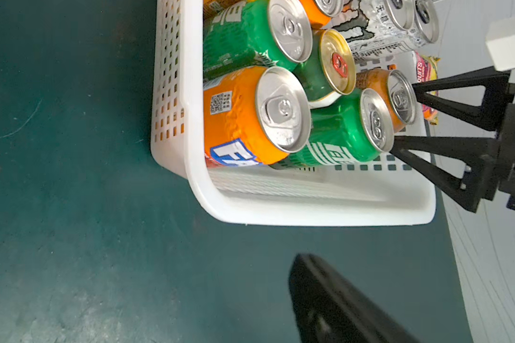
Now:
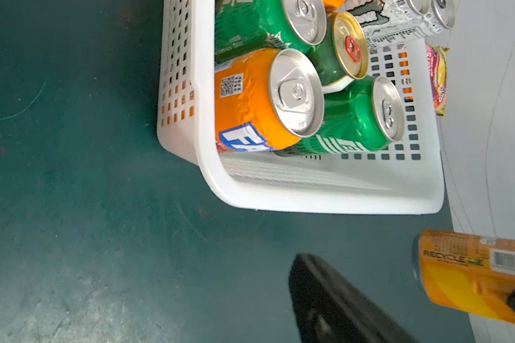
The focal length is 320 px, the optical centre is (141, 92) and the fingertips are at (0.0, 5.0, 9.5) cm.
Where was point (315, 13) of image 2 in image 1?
[302, 32]
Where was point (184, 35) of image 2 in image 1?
[175, 53]
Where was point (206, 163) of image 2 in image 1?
[195, 180]
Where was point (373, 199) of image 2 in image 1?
[364, 211]
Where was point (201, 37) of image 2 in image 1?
[190, 57]
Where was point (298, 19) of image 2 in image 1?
[285, 37]
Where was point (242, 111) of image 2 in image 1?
[231, 127]
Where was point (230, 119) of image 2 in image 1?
[220, 136]
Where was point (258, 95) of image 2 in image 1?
[246, 111]
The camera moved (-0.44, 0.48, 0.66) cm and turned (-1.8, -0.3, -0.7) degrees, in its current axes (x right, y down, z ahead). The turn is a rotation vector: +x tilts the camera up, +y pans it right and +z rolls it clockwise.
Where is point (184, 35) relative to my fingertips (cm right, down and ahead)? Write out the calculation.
Same point in image 1: (175, 53)
Lens distortion: small
Corrected for the turn = (175, 53) rotated by (1.8, 0.3, 0.7) degrees = (177, 43)
Parallax in y = 43 - 35 = 8 px, too small to triangulate
Depth by eye ~ 24.2 cm
Right of the camera ~ 3.2 cm
Down from the camera ~ -4.0 cm
From the fingertips = (right, down, depth) - fingertips = (3.2, -4.0, 24.2) - (0.0, 5.0, 9.5) = (3.2, -9.0, 14.7) cm
Between the fingers? no
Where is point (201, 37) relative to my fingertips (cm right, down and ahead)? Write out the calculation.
Same point in image 1: (190, 57)
Lens distortion: small
Corrected for the turn = (190, 57) rotated by (1.8, 0.3, 0.7) degrees = (192, 47)
Parallax in y = 47 - 37 = 10 px
Pixels from centre = 47 - 92 = -45 px
Depth = (focal length * move down - pixels from centre * move ahead) / parallax = (320 * 0.48 - (-45) * 0.66) / 10 = (153.6 - (-29.7)) / 10 = 183.3 / 10 = 18.3 cm
Right of the camera ~ 3.5 cm
Down from the camera ~ -2.9 cm
From the fingertips = (right, down, depth) - fingertips = (3.5, -2.9, 18.3) - (0.0, 5.0, 9.5) = (3.5, -7.9, 8.8) cm
Between the fingers? no
